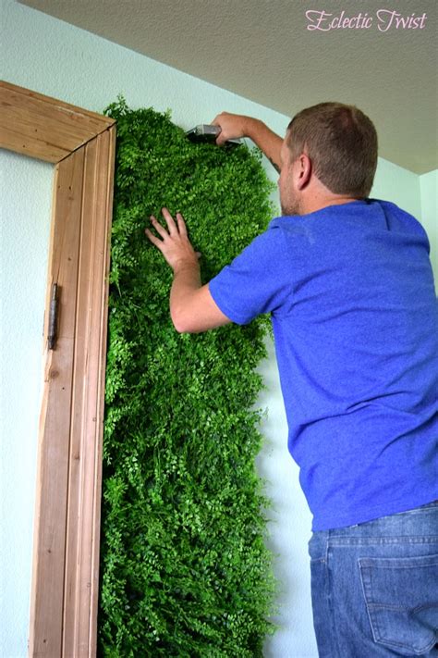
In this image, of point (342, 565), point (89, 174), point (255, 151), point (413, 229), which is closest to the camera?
point (342, 565)

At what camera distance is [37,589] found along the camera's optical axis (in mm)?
1415

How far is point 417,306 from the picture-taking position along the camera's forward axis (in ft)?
4.08

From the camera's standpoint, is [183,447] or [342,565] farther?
[183,447]

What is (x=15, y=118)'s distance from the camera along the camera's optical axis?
5.02ft

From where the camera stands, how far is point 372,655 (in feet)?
3.58

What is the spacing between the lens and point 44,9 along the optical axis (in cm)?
165

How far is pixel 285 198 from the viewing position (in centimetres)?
143

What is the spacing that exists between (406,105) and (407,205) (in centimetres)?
59

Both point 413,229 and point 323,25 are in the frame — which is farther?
point 323,25

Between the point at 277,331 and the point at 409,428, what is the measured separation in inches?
14.0

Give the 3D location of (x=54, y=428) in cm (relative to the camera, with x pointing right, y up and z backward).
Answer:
(-38, -23, -150)

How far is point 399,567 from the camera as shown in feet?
3.56

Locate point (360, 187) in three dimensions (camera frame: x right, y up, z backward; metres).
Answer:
(0.30, 0.30, -1.35)

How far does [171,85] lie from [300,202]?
766mm

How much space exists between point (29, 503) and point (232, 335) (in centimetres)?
70

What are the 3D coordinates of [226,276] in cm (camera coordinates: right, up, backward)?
(2, 11, -133)

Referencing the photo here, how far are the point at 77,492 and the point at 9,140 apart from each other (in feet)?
2.78

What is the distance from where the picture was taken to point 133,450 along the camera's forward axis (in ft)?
5.17

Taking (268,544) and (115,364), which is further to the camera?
(268,544)

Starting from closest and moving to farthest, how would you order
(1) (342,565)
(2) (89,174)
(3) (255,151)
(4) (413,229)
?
(1) (342,565)
(4) (413,229)
(2) (89,174)
(3) (255,151)

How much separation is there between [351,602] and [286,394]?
398 mm

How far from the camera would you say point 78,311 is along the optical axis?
157 cm
